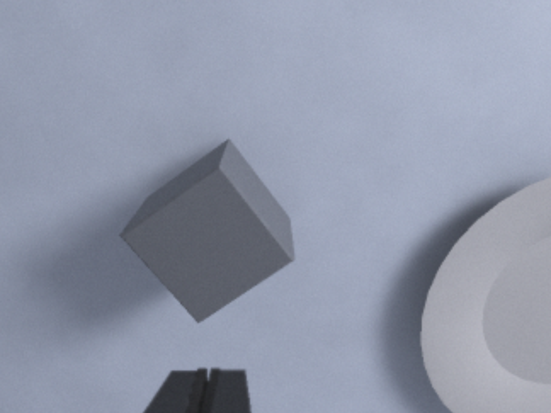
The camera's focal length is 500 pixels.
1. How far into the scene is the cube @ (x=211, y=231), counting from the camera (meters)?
0.201
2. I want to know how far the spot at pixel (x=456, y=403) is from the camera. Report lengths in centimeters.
27.7
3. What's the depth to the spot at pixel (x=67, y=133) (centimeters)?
23.8
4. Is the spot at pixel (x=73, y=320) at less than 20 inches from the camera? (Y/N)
Y
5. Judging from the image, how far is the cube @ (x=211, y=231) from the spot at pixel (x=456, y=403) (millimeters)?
176
